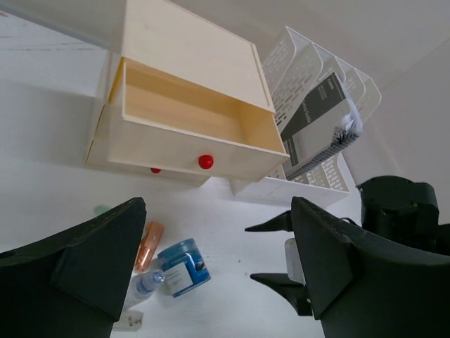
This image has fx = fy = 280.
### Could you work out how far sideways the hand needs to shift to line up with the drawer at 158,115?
left by 3.5 inches

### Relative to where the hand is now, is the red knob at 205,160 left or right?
left

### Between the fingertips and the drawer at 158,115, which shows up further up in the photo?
the drawer at 158,115

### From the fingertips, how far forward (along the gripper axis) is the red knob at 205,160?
5.6 inches

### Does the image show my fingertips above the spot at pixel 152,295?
yes

